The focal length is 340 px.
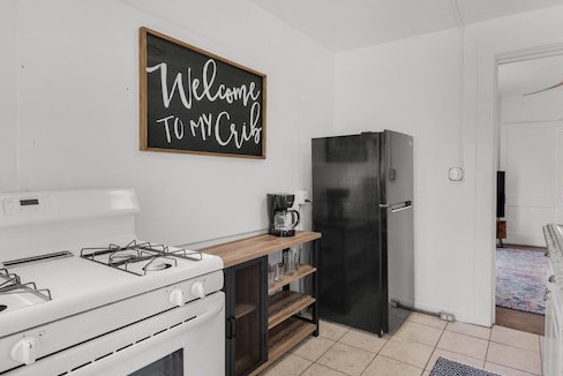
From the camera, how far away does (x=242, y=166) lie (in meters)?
2.38

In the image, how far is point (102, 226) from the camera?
1.58m

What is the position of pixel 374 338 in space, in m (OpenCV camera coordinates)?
(0.70, 1.12, 2.52)

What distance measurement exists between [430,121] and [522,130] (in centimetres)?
371

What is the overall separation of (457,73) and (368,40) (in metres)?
0.84

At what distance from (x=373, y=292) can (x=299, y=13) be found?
7.20ft

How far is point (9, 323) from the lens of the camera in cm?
85

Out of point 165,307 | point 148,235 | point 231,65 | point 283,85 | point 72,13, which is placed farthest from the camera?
point 283,85

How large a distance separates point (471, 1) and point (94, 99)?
2.48 meters

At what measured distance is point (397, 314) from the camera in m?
2.64

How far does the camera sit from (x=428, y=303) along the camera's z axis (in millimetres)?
2921

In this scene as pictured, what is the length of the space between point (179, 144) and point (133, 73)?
1.38ft

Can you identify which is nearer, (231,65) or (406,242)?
(231,65)

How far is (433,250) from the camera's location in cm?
288

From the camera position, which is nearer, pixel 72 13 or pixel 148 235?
pixel 72 13

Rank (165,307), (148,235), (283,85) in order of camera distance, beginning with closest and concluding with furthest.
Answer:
(165,307)
(148,235)
(283,85)

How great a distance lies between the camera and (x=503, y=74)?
13.5 feet

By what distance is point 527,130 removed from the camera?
531cm

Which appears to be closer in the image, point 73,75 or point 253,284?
point 73,75

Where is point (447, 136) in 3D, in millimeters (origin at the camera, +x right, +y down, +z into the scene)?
(1407, -435, 2780)

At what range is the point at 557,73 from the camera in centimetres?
399

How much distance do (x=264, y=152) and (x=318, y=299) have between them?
1.26 metres

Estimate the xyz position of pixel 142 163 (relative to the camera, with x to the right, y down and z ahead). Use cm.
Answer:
(-71, -13, 183)
